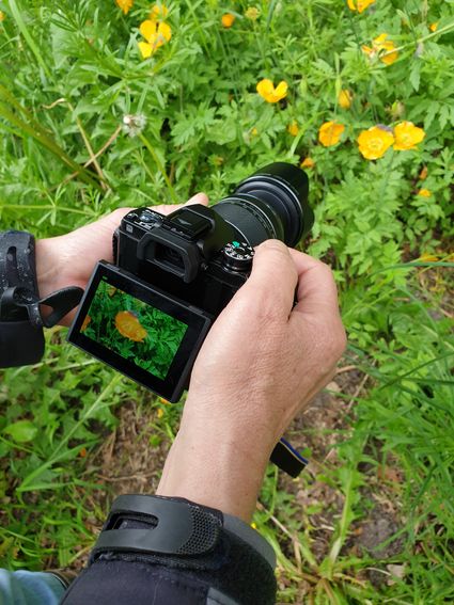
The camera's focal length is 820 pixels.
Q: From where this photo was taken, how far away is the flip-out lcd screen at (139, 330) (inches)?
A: 21.6 in
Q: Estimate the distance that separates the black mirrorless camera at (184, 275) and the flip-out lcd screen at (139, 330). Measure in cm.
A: 4.9 cm
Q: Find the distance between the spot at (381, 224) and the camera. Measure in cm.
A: 78.9 cm
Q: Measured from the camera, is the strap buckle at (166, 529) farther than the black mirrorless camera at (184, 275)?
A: No
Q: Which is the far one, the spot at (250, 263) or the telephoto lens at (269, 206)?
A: The telephoto lens at (269, 206)
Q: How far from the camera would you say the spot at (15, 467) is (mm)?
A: 835 mm
